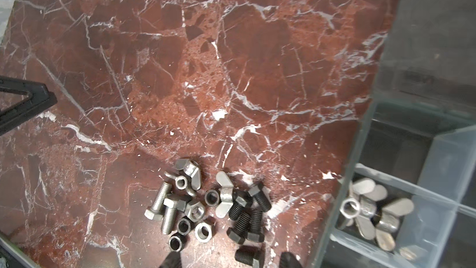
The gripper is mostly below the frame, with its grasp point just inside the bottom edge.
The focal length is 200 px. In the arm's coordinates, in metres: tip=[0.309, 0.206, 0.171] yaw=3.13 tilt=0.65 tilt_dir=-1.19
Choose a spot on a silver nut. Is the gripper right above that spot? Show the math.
Silver nut: at (203, 231)
Going straight down, the gripper lands at: (264, 210)
Error right in the image: about -0.085 m
Error up in the image: about -0.032 m
Image right, in the arm's axes = (cos(yaw), sin(yaw)) = (cos(3.13), sin(3.13)) = (-1.000, 0.012)
Image up, in the arm's axes = (-sin(yaw), cos(yaw)) = (-0.012, -1.000)
Move = error right * image right + error up * image up = -0.085 * (-1.000, 0.012) + (-0.032) * (-0.012, -1.000) = (0.085, 0.031) m
Target = tip + move = (0.309, 0.206) + (0.085, 0.031) = (0.394, 0.237) m
Length of the move = sqrt(0.085^2 + 0.031^2) = 0.090 m
Lined up (within 0.02 m)? 0.090 >= 0.02, so no
